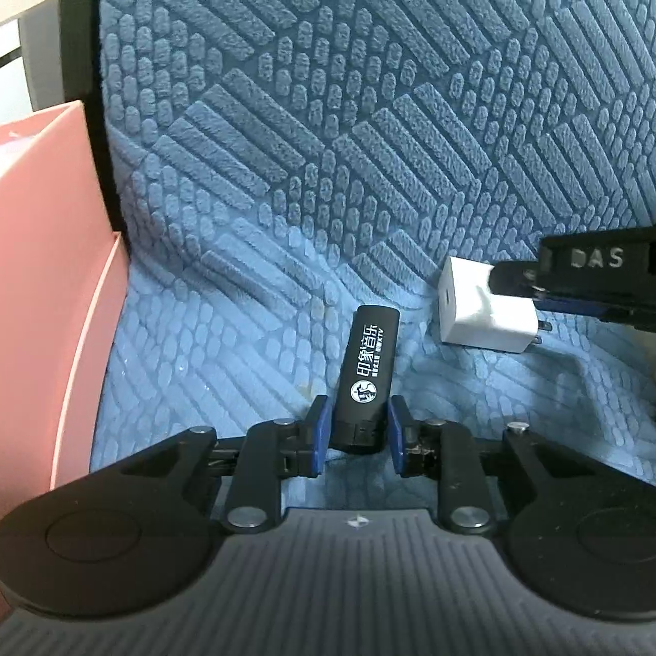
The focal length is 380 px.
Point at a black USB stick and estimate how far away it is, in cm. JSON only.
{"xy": [365, 381], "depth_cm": 16.5}
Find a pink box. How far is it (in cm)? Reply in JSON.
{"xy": [42, 263], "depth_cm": 11.6}
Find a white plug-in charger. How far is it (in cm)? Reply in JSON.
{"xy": [477, 317], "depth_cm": 21.0}
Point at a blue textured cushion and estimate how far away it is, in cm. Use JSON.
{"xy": [306, 156], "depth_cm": 18.5}
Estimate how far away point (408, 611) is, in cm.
4.1
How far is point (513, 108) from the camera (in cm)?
17.3
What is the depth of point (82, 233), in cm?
15.2
